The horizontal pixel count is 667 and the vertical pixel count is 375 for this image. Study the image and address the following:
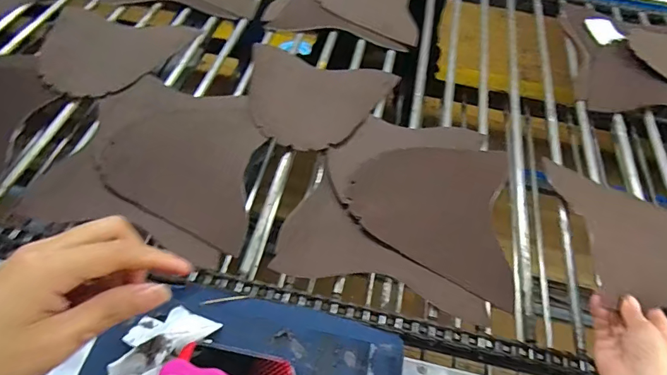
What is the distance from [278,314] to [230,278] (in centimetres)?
8.5

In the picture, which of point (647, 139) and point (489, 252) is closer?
point (489, 252)

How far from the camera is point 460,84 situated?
767mm

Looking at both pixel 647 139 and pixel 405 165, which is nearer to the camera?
pixel 405 165

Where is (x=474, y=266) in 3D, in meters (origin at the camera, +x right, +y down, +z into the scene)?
(0.178, 0.099, 0.543)

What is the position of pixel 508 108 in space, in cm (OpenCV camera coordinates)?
(29.7, -13.3, 73.0)

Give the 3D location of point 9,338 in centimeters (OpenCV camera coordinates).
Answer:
(-15.5, 7.2, 20.6)

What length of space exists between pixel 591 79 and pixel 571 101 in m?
0.072

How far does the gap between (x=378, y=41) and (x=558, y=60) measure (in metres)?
0.337

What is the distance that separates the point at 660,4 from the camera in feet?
3.184

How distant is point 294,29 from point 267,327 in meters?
0.565

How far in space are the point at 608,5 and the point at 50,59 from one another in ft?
3.623

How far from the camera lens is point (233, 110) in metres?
0.684

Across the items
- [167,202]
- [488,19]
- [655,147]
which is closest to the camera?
[167,202]

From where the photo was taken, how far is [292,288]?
515 mm

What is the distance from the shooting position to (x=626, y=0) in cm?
96.6

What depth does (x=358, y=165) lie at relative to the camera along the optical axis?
618 millimetres

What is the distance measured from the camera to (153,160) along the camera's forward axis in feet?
2.048

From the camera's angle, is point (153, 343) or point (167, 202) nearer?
point (153, 343)

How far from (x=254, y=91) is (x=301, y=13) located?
22.5 centimetres

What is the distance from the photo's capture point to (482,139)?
2.219 ft

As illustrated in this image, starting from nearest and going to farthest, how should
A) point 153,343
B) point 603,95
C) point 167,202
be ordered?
point 153,343, point 167,202, point 603,95

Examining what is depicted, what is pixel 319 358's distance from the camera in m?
0.446
